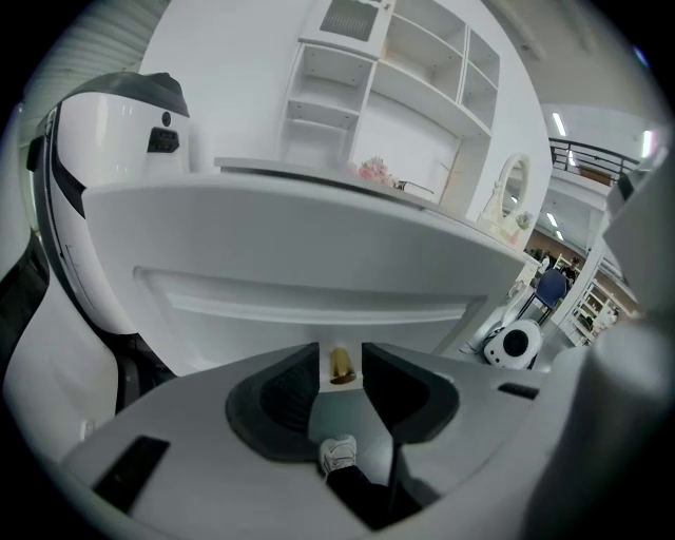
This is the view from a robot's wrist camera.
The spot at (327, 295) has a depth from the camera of 0.101 meters.
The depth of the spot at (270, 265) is 0.085 meters.
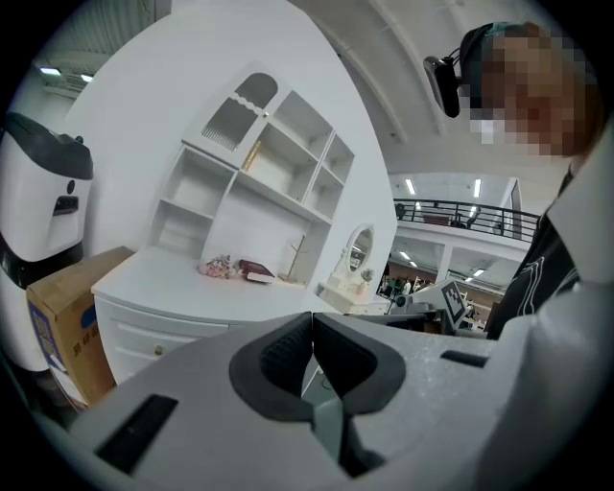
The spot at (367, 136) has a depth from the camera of 1.499 meters.
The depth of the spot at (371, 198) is 1.764 meters.
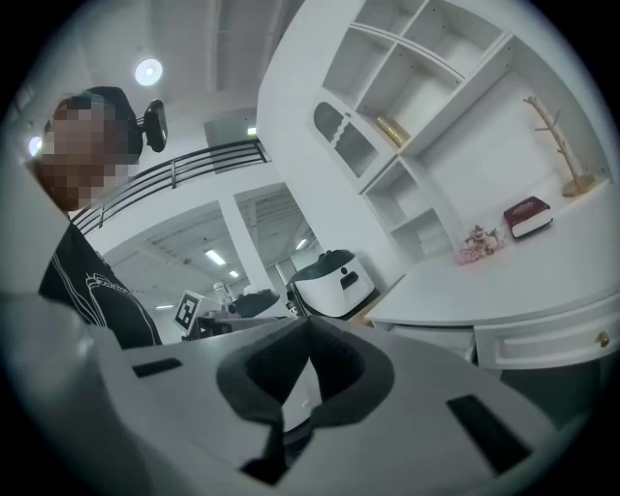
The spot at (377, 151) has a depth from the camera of 0.564 meters.
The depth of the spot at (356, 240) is 1.322 meters.
